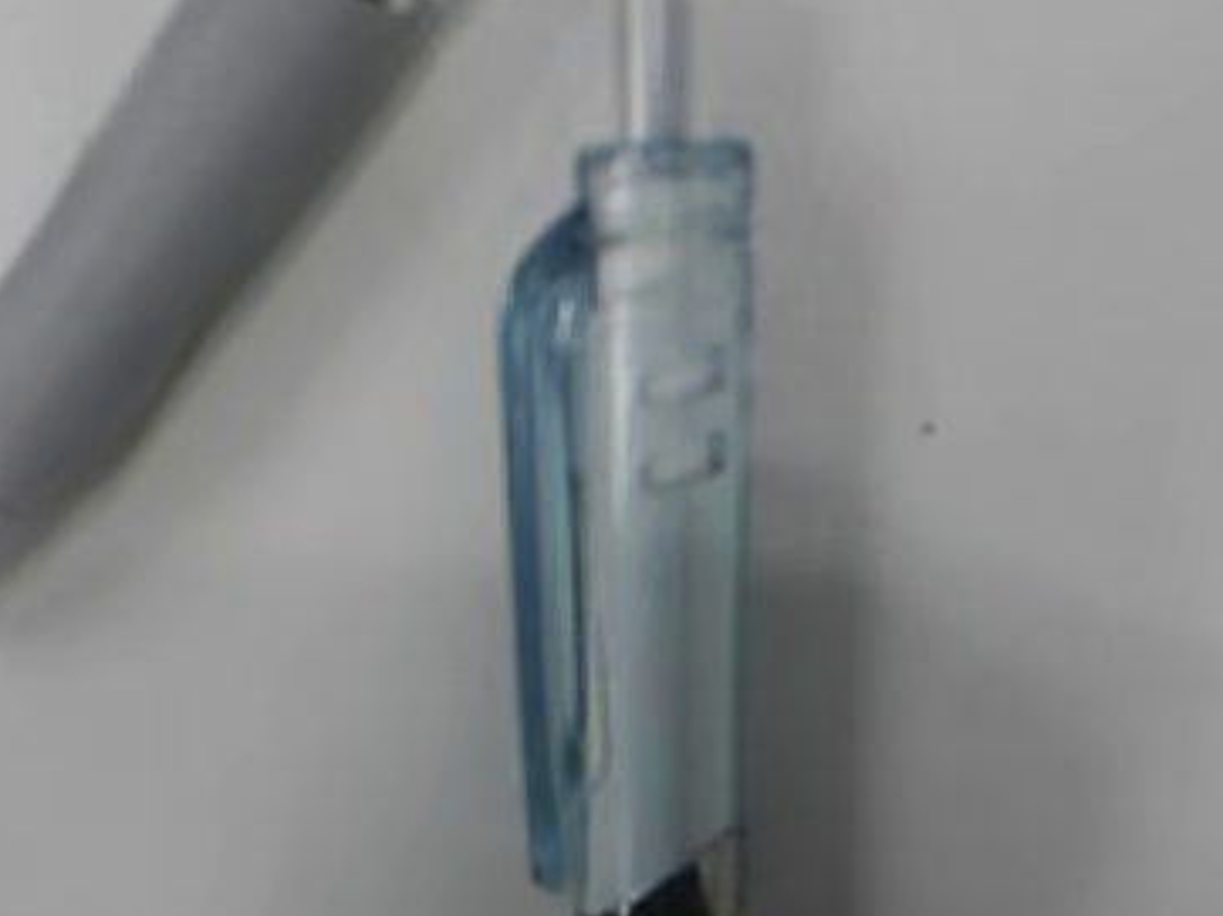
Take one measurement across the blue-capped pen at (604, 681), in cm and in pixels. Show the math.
Real size ≈ 1.4 cm
Edge pixels: (518, 681), (741, 681)
Size in the image = 741 - 518 = 223 px
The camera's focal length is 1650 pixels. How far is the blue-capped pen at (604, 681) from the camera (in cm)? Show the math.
Depth = focal length × real size / size in the image = 1650 × 1.4 / 223 = 10.4 cm
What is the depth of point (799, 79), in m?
0.104
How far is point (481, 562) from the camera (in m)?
0.113
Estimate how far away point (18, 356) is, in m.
0.101
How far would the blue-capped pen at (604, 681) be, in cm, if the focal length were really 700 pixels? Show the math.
Depth = focal length × real size / size in the image = 700 × 1.4 / 223 = 4.4 cm
